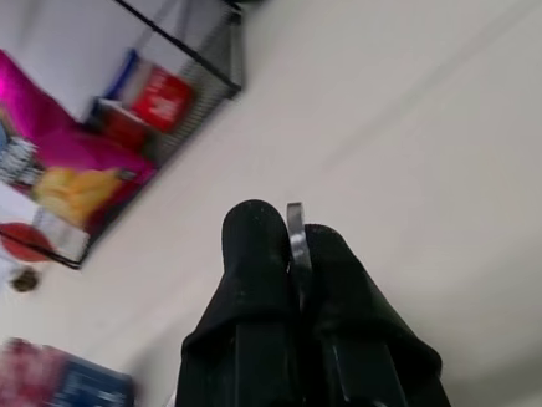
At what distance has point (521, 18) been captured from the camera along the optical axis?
0.214 meters

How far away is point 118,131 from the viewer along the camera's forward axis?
0.549m

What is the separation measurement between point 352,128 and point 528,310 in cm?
14.5

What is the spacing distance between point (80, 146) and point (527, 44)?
0.403 m

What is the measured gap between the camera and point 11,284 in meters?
0.684

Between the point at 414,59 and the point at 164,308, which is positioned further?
the point at 164,308

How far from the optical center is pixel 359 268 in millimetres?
78

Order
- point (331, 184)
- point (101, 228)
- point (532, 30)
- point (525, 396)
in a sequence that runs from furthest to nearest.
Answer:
point (101, 228), point (331, 184), point (532, 30), point (525, 396)

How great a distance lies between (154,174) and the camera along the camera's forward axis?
0.505 meters

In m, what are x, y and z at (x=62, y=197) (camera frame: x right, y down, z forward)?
(-0.217, -0.007, 0.495)

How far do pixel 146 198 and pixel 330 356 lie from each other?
1.485 feet

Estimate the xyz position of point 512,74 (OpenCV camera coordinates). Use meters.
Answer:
(0.096, -0.052, 0.201)

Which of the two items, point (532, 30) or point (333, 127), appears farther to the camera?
point (333, 127)

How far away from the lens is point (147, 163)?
1.667 ft

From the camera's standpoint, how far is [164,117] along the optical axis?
1.629 ft

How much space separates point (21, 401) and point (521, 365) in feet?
0.784

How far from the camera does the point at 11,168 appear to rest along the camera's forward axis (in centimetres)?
47.7

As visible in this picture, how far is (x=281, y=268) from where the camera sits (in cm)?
7.7

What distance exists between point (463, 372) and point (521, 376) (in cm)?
1.7

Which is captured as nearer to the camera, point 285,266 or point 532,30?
point 285,266

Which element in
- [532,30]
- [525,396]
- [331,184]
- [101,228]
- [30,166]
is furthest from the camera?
[101,228]

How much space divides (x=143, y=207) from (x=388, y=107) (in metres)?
0.300

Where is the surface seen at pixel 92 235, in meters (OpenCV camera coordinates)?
(-0.210, 0.038, 0.564)
